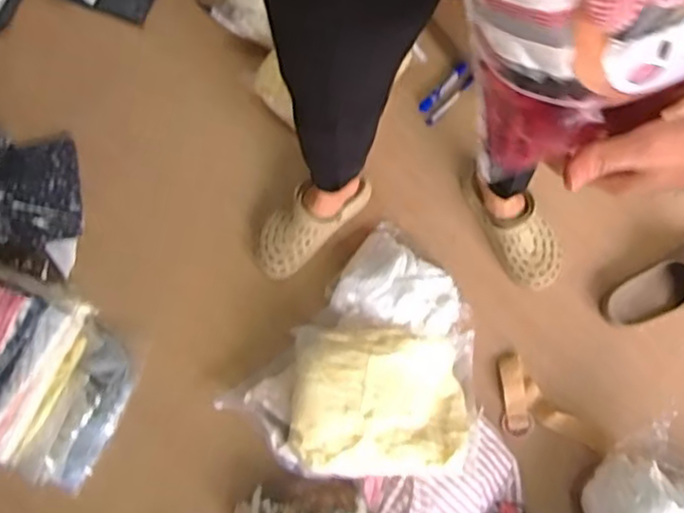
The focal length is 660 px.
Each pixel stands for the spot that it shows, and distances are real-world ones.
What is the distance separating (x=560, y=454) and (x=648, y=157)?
885 millimetres

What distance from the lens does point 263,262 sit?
4.058ft

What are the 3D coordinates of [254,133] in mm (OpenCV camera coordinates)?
(-174, -248, 1350)

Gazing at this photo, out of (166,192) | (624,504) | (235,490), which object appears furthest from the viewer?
(166,192)

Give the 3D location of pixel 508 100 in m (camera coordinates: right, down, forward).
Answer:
(0.101, -0.094, 0.395)

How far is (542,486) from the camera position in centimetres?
112.1

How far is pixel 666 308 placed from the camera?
3.752ft

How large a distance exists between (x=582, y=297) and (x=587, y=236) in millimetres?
118

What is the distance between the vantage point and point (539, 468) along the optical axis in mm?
1127

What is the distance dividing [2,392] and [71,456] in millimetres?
179

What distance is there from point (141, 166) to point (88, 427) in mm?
510

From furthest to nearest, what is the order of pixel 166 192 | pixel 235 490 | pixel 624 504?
pixel 166 192, pixel 235 490, pixel 624 504

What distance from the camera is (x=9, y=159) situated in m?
1.313

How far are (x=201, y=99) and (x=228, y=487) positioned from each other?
0.764 metres

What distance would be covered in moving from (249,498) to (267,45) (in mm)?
845

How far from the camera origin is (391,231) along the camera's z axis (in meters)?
1.257

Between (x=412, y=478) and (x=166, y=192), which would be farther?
(x=166, y=192)

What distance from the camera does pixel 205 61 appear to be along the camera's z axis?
4.550 ft

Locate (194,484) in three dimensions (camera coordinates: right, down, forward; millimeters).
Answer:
(-251, 392, 1127)

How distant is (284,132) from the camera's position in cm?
135.1

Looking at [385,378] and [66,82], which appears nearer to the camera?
[385,378]

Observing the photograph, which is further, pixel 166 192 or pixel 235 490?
pixel 166 192

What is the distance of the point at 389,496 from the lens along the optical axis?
1.094 metres
